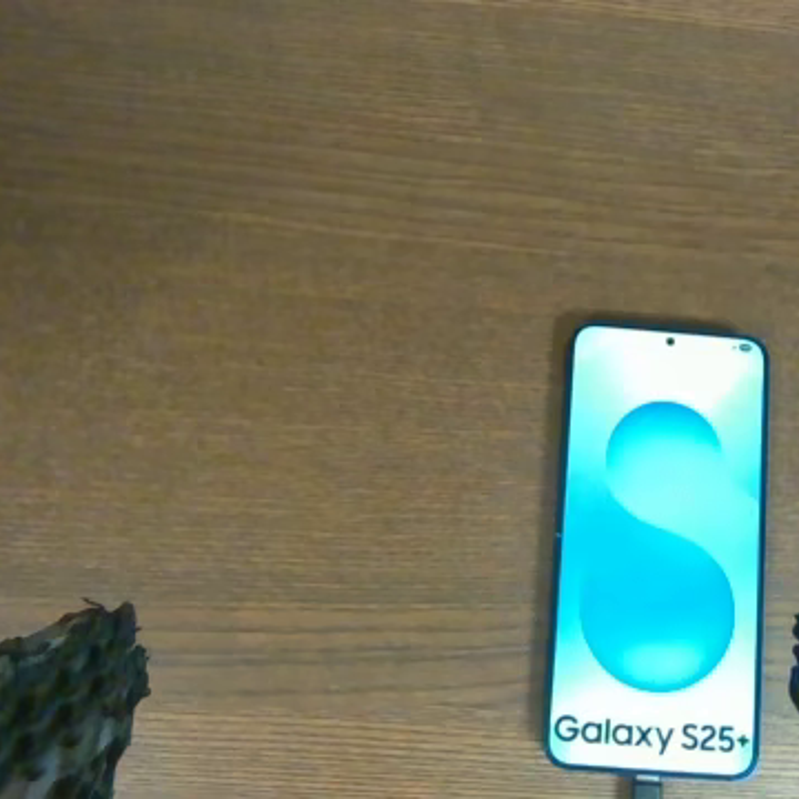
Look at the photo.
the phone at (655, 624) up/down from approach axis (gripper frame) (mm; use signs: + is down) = 112
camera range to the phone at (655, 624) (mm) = 256
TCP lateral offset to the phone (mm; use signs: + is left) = -62
